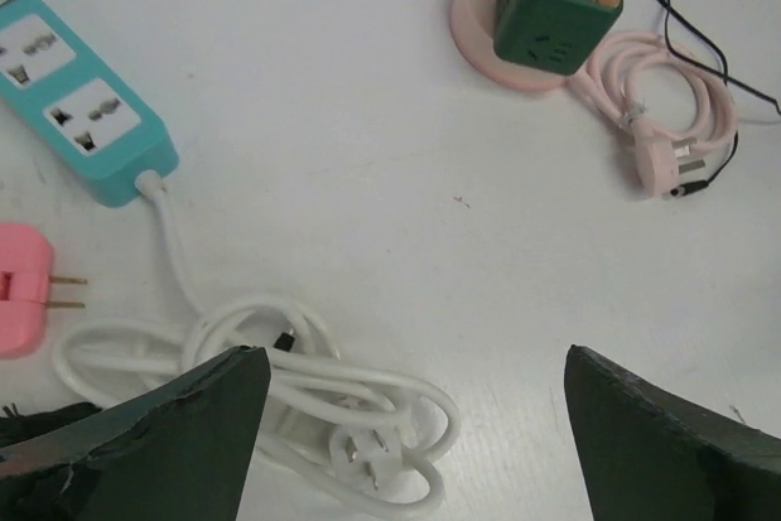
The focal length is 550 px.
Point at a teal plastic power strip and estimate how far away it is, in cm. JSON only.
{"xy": [53, 86], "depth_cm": 27.0}
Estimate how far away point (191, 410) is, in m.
0.10
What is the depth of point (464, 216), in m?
0.35
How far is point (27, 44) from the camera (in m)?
0.27
